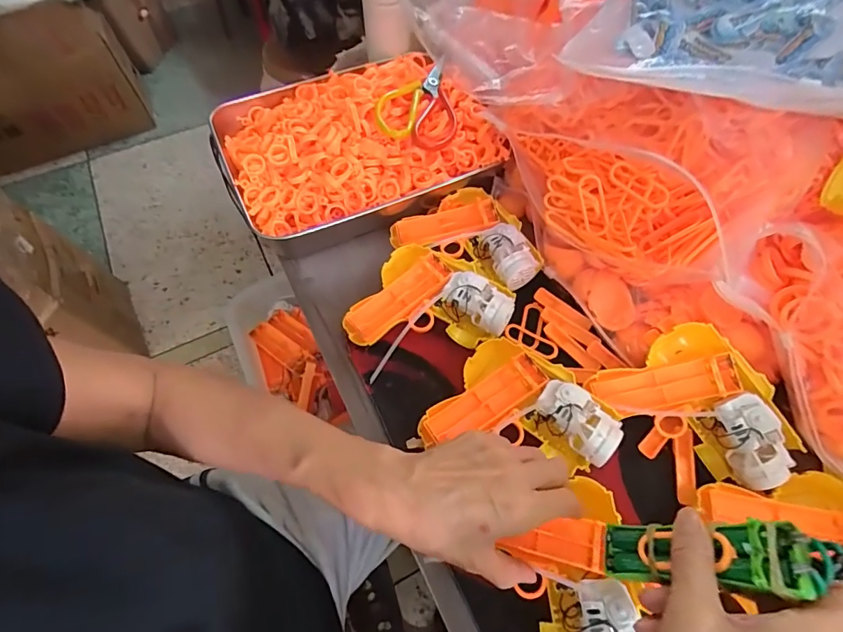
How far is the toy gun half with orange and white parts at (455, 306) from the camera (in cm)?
43.3
